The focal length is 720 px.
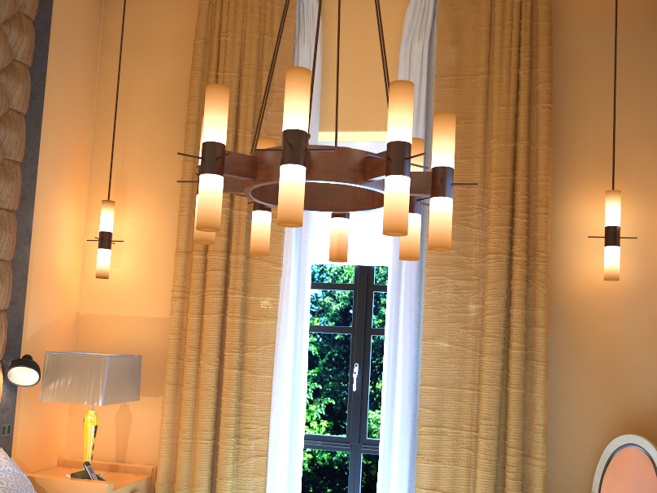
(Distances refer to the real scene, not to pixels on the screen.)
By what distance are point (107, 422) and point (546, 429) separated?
2.91 metres

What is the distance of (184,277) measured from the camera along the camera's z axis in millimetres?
4787

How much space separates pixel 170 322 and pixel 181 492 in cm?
109

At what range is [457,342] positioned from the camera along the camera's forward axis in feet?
14.5

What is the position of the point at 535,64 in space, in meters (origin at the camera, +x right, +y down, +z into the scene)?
(1.29, -1.13, 4.58)

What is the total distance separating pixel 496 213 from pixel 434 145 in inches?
67.8

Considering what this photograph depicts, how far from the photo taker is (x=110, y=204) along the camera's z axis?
193 inches

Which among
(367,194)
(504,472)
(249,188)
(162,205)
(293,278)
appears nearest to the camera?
(249,188)

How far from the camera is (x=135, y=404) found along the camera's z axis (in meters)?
4.90

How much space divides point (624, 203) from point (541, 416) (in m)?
1.42

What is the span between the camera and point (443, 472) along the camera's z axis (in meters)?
4.34

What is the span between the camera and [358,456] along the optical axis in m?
4.83

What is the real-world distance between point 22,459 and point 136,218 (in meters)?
1.76

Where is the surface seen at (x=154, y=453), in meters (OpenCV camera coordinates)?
(-1.18, 1.41, 4.82)

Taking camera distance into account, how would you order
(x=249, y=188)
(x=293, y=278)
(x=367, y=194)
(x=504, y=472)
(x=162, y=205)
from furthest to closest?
(x=162, y=205)
(x=293, y=278)
(x=504, y=472)
(x=367, y=194)
(x=249, y=188)

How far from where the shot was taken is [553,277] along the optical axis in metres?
4.53

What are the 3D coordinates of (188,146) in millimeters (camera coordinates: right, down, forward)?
(-947, -670, 4884)

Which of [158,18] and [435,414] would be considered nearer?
[435,414]

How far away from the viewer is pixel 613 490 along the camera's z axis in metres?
4.10

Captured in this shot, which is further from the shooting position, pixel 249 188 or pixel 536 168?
pixel 536 168

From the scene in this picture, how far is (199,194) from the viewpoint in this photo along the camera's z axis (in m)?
2.60

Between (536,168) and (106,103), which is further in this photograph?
(106,103)

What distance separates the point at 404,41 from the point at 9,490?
3589 millimetres
